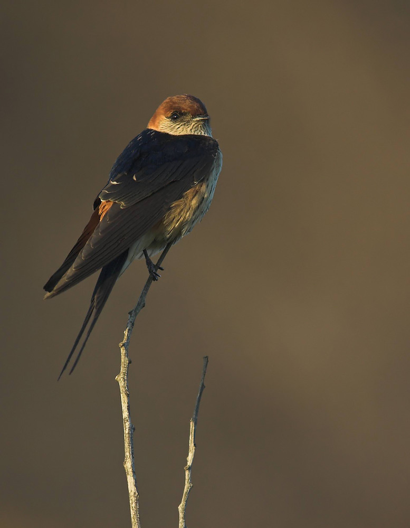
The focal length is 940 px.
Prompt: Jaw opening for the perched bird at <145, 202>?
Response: 4.9 cm

